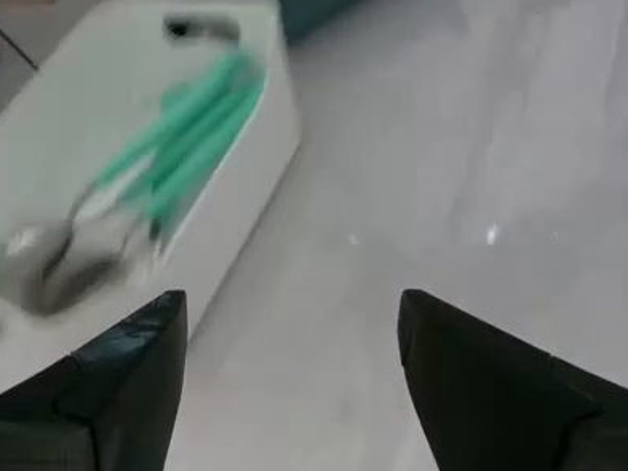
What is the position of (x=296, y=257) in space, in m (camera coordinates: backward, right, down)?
(-0.271, -0.010, 0.012)

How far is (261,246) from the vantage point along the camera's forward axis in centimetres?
28.1

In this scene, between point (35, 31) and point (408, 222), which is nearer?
point (408, 222)

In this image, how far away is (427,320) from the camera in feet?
0.314

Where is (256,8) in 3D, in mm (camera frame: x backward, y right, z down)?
(-259, -29, -115)

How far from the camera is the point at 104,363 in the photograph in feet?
0.227

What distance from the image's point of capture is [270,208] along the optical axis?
0.965ft

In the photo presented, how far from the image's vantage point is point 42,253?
0.880 ft

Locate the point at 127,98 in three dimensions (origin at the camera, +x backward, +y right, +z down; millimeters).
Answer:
(-331, -125, -92)

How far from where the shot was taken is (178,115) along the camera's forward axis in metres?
0.280

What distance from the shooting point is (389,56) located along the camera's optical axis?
0.334 metres

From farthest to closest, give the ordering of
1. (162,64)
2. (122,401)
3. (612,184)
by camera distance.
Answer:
(162,64) → (612,184) → (122,401)

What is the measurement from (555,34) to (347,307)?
198mm

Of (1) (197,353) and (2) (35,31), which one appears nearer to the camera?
(1) (197,353)

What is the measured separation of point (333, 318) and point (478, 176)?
0.102 metres

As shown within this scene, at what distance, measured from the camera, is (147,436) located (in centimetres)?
7.5

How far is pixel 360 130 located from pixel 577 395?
253 millimetres

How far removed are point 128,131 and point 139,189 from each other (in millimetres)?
79

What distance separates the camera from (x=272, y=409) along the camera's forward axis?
231mm

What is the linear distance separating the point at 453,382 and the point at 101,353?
0.183 ft

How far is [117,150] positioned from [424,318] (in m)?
0.295

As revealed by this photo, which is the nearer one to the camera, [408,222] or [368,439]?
[368,439]

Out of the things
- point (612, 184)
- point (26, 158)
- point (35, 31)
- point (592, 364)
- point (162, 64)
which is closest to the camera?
point (592, 364)
